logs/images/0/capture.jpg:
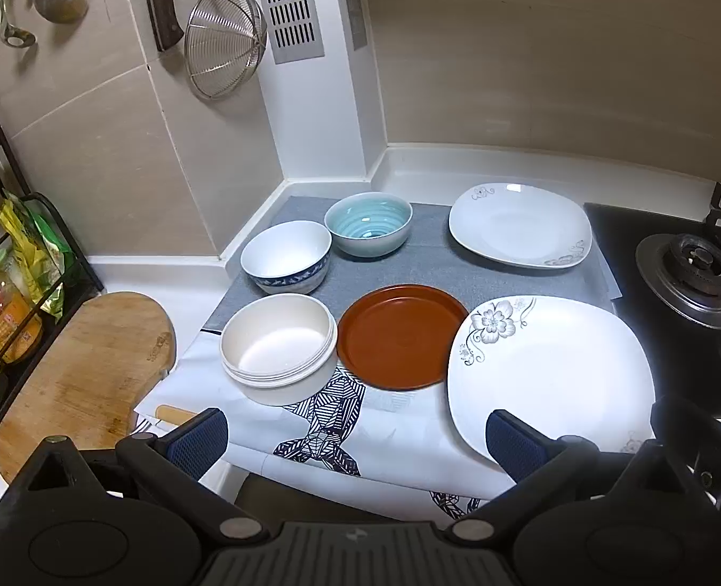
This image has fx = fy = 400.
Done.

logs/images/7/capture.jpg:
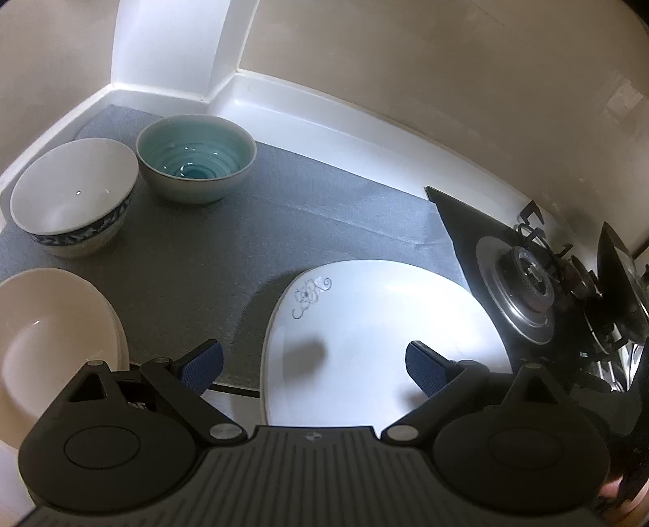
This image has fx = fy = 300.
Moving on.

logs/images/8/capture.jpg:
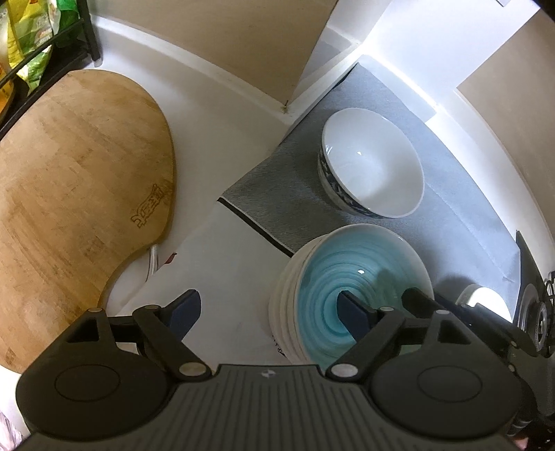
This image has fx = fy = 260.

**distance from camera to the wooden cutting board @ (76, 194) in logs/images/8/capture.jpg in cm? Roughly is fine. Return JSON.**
{"result_cm": 18}

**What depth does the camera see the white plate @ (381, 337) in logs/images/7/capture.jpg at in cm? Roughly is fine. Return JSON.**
{"result_cm": 24}

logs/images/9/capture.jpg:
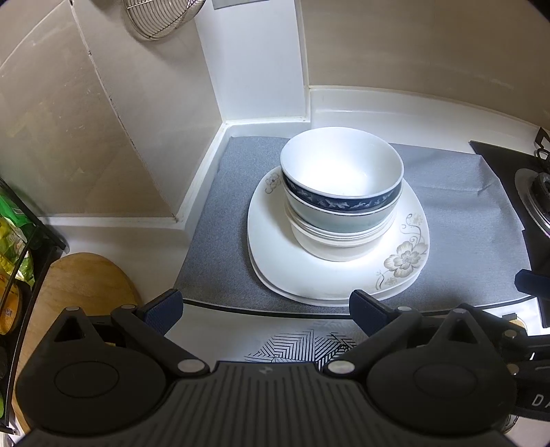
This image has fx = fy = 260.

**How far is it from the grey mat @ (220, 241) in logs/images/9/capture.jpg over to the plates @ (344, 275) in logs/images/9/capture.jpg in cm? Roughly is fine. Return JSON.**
{"result_cm": 16}

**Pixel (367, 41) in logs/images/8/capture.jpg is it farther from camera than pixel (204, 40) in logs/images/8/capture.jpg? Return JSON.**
{"result": true}

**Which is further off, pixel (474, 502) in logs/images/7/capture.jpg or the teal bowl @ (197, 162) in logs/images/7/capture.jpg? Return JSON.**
{"result": "teal bowl @ (197, 162) in logs/images/7/capture.jpg"}

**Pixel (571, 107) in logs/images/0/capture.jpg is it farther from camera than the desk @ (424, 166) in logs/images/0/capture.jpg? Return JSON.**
{"result": false}

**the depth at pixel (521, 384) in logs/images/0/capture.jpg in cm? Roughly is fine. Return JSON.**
{"result_cm": 35}

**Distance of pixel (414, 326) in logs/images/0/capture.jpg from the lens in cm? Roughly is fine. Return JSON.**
{"result_cm": 43}

